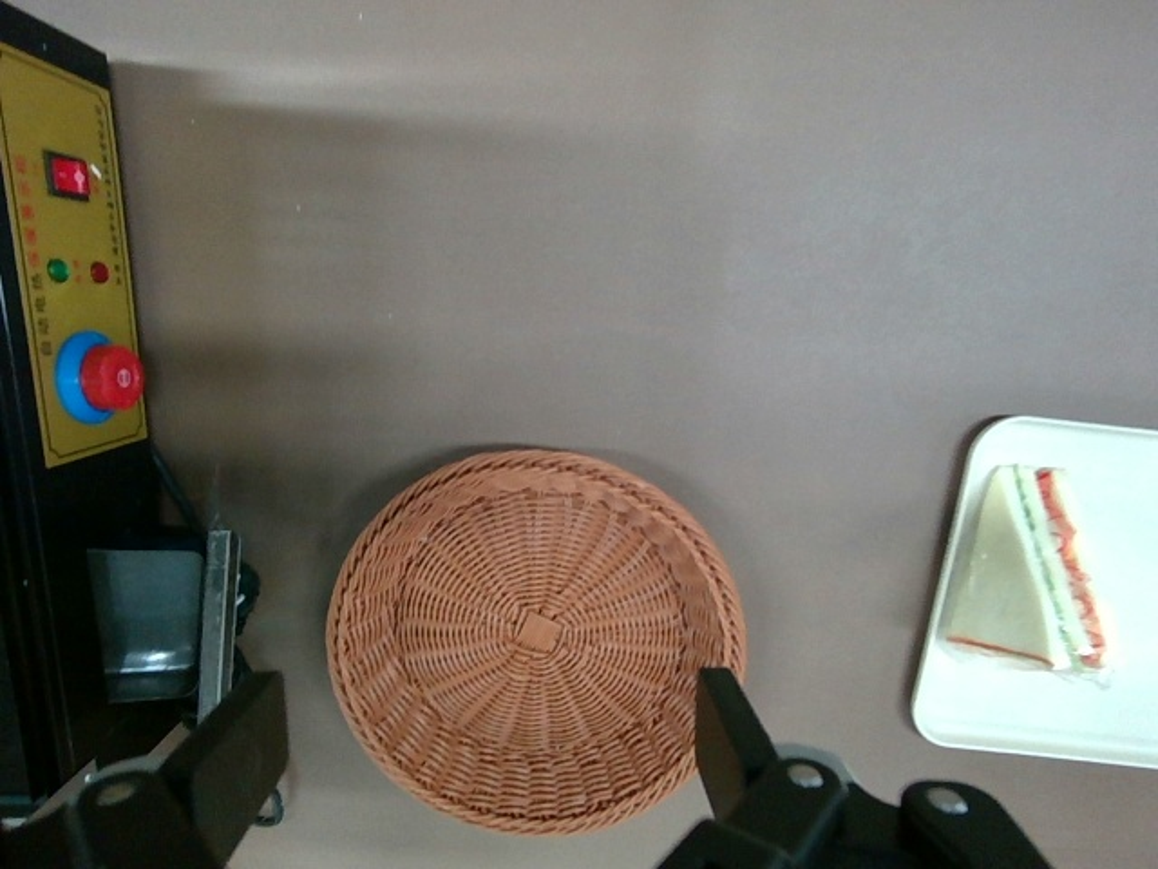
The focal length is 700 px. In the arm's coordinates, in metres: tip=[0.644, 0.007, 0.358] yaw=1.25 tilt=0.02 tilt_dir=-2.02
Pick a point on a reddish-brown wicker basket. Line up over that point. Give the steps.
Reddish-brown wicker basket: pixel (534, 634)
Spot straight below the gripper: (576, 437)
Offset right in the picture ≈ -0.032 m
Offset up in the picture ≈ -0.147 m
Picture right, in the arm's axes = (cos(yaw), sin(yaw)) = (cos(1.25), sin(1.25)) = (0.315, 0.949)
Picture up, in the arm's axes = (-sin(yaw), cos(yaw)) = (-0.949, 0.315)
Move = offset right * picture right + offset up * picture up = -0.032 * (0.315, 0.949) + (-0.147) * (-0.949, 0.315) = (0.129, -0.077) m
Goal = tip + move = (0.644, 0.007) + (0.129, -0.077) = (0.773, -0.070) m
Distance to move = sqrt(0.129^2 + (-0.077)^2) = 0.150 m
Lined up to begin with (within 0.02 m)? 0.150 >= 0.02, so no
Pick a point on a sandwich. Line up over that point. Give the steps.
Sandwich: pixel (1032, 572)
Spot straight below the gripper: (576, 437)
Offset right in the picture ≈ 0.301 m
Offset up in the picture ≈ -0.084 m
Picture right, in the arm's axes = (cos(yaw), sin(yaw)) = (cos(1.25), sin(1.25)) = (0.315, 0.949)
Picture up, in the arm's axes = (-sin(yaw), cos(yaw)) = (-0.949, 0.315)
Move = offset right * picture right + offset up * picture up = 0.301 * (0.315, 0.949) + (-0.084) * (-0.949, 0.315) = (0.175, 0.259) m
Goal = tip + move = (0.644, 0.007) + (0.175, 0.259) = (0.819, 0.266) m
Distance to move = sqrt(0.175^2 + 0.259^2) = 0.313 m
Lined up to begin with (within 0.02 m)? 0.313 >= 0.02, so no
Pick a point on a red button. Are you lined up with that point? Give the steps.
Red button: pixel (100, 274)
Spot straight below the gripper: (576, 437)
Offset right in the picture ≈ -0.299 m
Offset up in the picture ≈ 0.118 m
Picture right, in the arm's axes = (cos(yaw), sin(yaw)) = (cos(1.25), sin(1.25)) = (0.315, 0.949)
Picture up, in the arm's axes = (-sin(yaw), cos(yaw)) = (-0.949, 0.315)
Move = offset right * picture right + offset up * picture up = -0.299 * (0.315, 0.949) + 0.118 * (-0.949, 0.315) = (-0.206, -0.247) m
Goal = tip + move = (0.644, 0.007) + (-0.206, -0.247) = (0.438, -0.240) m
Distance to move = sqrt((-0.206)^2 + (-0.247)^2) = 0.322 m
Lined up (within 0.02 m)? 0.322 >= 0.02, so no
